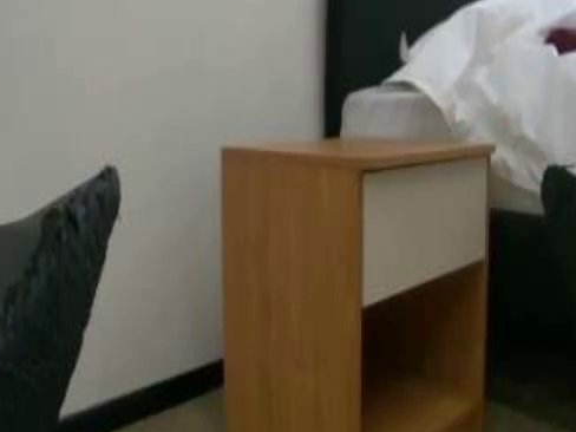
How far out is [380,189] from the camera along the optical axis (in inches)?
31.84

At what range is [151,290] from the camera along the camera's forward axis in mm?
1171

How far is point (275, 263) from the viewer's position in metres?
0.91

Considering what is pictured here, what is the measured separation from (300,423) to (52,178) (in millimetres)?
537

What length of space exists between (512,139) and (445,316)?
0.28 metres

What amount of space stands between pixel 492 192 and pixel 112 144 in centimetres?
72.5

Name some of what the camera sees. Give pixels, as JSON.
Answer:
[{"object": "wooden nightstand", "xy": [361, 316]}]

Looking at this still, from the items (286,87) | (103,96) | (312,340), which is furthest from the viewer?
(286,87)

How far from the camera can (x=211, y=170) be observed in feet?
4.09

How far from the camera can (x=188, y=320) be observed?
1.24m

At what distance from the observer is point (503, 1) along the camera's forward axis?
1.25 meters

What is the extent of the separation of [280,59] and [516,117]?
54.6 centimetres

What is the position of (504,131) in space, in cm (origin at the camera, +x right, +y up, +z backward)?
(40.6, 11.9, -106.9)

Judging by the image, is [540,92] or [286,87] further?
[286,87]

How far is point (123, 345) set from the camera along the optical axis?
113.3 cm

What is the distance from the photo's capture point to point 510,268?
3.583ft

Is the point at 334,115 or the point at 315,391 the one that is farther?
the point at 334,115

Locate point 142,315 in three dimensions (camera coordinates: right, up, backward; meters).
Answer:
(-0.292, -0.150, -1.159)
